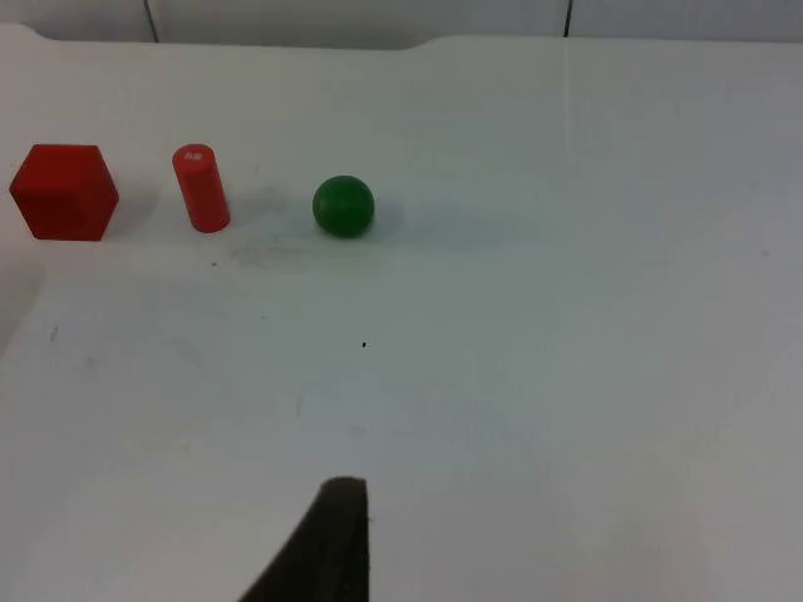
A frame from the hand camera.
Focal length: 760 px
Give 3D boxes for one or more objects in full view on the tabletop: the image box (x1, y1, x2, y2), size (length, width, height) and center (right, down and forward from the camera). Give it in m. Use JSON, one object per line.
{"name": "green ball", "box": [312, 176, 374, 238], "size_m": [0.040, 0.029, 0.038], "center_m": [-0.041, -0.061, 0.546]}

